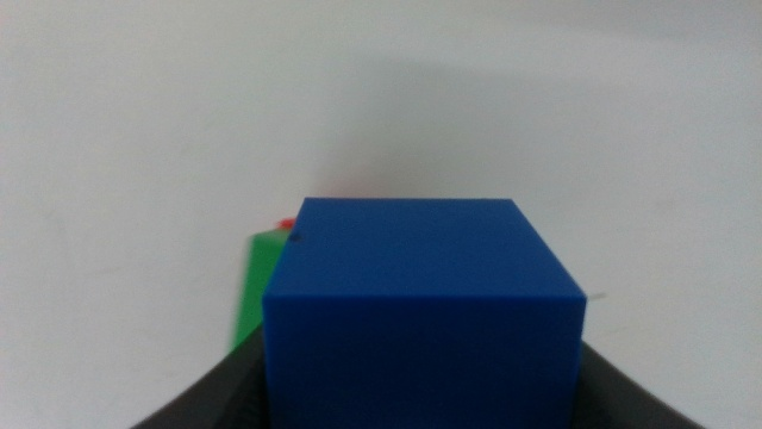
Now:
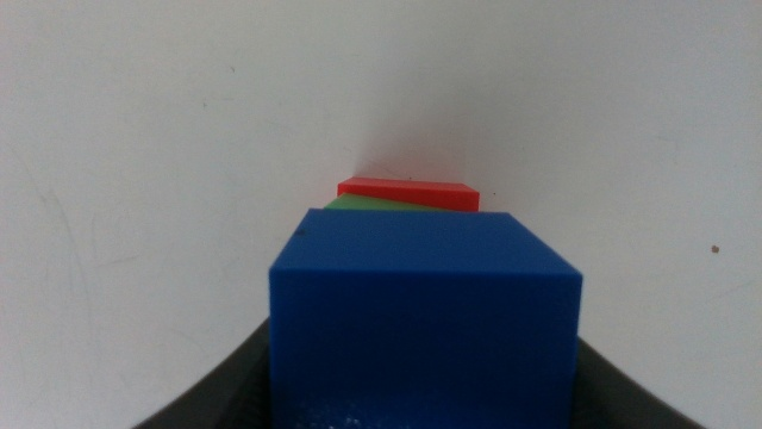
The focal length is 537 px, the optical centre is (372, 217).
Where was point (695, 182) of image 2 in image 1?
[579, 246]
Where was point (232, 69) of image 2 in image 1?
[216, 129]
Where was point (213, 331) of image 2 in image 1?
[181, 340]
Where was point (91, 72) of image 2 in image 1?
[103, 123]
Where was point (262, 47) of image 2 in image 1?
[241, 113]
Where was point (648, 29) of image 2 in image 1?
[545, 122]
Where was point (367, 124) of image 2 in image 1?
[319, 180]
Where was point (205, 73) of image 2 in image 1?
[194, 130]
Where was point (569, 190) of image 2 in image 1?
hidden
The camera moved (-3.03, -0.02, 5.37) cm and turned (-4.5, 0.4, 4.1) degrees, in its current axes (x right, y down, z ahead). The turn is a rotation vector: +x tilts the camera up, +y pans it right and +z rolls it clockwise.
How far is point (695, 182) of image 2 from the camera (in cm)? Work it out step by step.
Same point in image 1: (579, 246)
Lens distortion: small
Without the rotation = (579, 246) rotated by (4.5, -0.4, -4.1) degrees = (575, 189)
Disparity in x = 575 - 695 = -120 px
Pixels from centre = 575 - 372 = 203 px
Depth = (focal length · move right - pixels from centre · move ahead) / disparity = (537 · (-3.03) - 203 · 5.37) / (-120) = (-1627.11 - 1090.11) / (-120) = -2717.22 / (-120) = 22.6 cm
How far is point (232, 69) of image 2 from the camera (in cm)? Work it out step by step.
Same point in image 1: (216, 129)
Lens distortion: small
Without the rotation = (216, 129) rotated by (4.5, -0.4, -4.1) degrees = (202, 97)
Disparity in x = 202 - 232 = -30 px
Pixels from centre = 202 - 372 = -170 px
Depth = (focal length · move right - pixels from centre · move ahead) / disparity = (537 · (-3.03) - (-170) · 5.37) / (-30) = (-1627.11 - (-912.9)) / (-30) = -714.21 / (-30) = 23.8 cm
